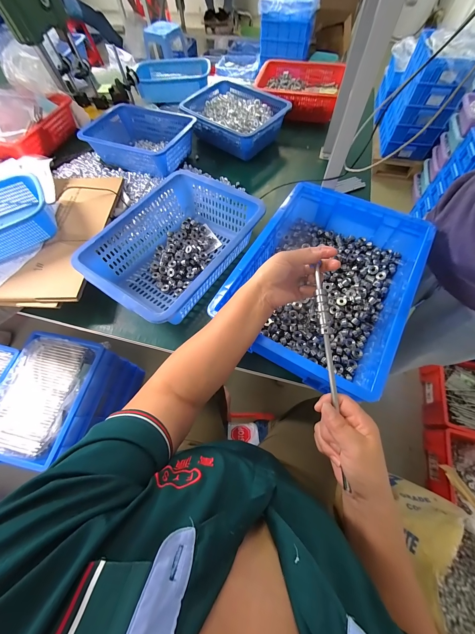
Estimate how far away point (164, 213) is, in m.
0.480
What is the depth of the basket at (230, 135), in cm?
78.5
